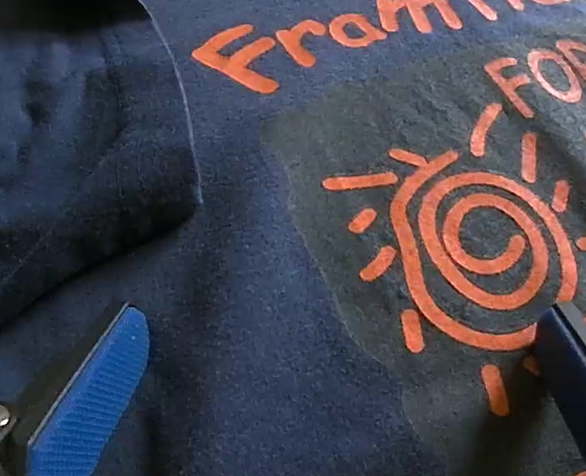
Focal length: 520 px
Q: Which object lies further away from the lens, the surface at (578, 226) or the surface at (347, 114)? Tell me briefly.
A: The surface at (347, 114) lies farther out.
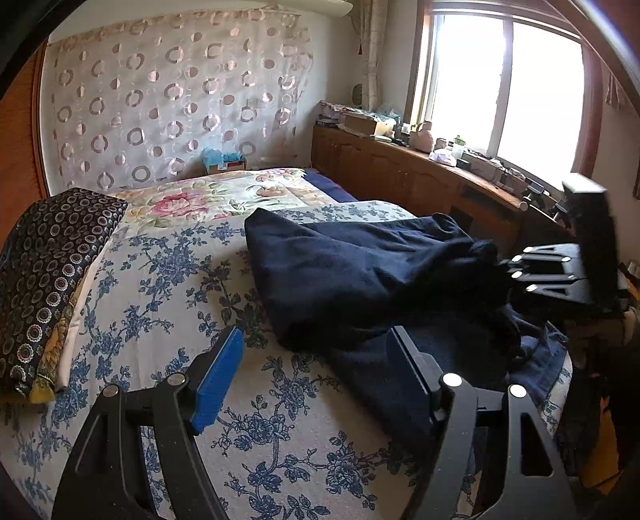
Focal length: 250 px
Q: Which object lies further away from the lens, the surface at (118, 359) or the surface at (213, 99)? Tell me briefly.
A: The surface at (213, 99) lies farther out.
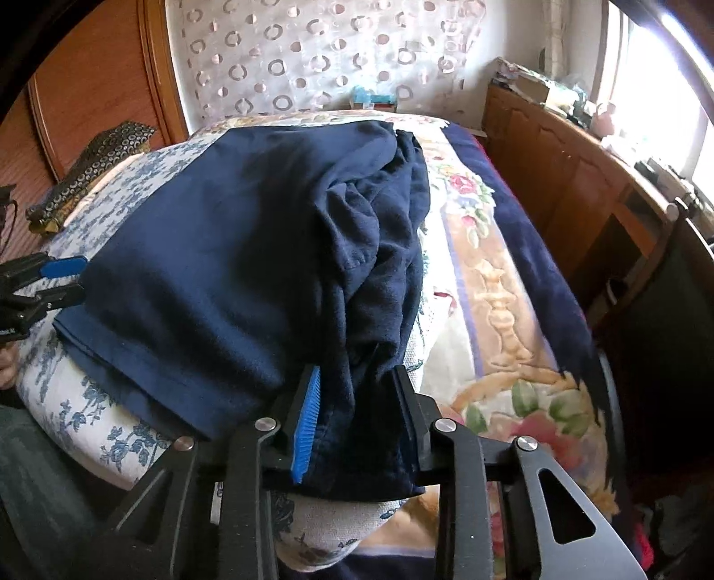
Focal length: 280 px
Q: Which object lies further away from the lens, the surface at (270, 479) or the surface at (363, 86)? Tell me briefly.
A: The surface at (363, 86) lies farther out.
